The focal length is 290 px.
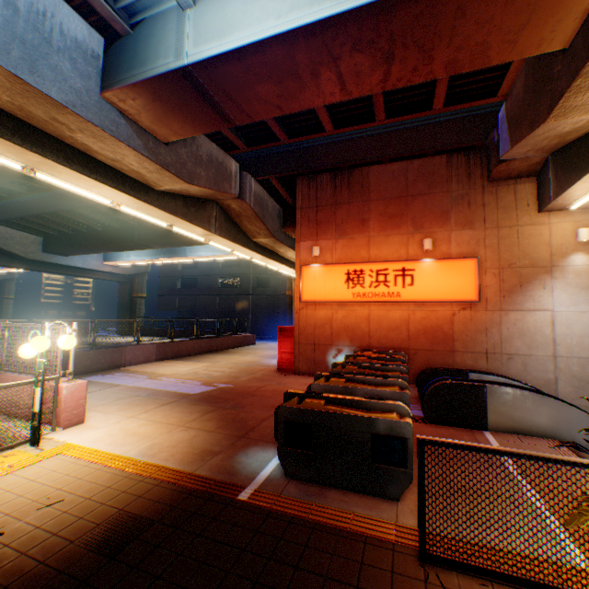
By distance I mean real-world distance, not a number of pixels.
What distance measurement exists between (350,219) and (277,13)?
25.6ft

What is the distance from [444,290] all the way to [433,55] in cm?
735

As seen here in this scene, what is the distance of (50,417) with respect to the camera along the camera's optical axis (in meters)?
5.95

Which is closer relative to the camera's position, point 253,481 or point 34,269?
point 253,481

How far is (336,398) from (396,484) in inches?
52.9

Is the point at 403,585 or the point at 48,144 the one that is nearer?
the point at 403,585

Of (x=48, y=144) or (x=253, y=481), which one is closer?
(x=253, y=481)

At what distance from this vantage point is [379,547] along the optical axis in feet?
10.4

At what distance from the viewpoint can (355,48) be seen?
5707mm

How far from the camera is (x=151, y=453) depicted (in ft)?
17.1

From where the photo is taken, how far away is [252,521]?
3518 mm

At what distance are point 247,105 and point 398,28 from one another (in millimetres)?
3644

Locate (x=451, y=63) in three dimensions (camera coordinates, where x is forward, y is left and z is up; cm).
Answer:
(602, -321, 471)

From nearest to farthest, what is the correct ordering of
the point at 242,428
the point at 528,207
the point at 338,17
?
the point at 338,17
the point at 242,428
the point at 528,207

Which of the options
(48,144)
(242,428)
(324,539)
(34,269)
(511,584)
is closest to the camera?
(511,584)

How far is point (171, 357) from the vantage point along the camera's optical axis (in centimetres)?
1638

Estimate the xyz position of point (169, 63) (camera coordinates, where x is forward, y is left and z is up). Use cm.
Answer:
(632, 268, 495)

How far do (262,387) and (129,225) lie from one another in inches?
715

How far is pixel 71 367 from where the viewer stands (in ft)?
21.3

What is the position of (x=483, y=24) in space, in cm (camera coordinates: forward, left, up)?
(520, -334, 477)

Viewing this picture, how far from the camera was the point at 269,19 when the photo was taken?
553 cm

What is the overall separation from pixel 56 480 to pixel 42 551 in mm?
1557

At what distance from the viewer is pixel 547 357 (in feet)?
32.2
